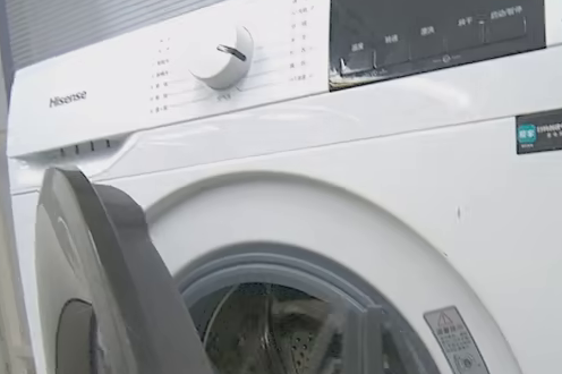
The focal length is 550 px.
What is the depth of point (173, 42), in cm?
45.2
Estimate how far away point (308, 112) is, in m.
0.401
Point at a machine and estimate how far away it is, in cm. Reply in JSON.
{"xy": [342, 149], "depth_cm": 39.2}
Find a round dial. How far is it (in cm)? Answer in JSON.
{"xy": [222, 54], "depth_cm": 41.5}
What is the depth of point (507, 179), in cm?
34.4
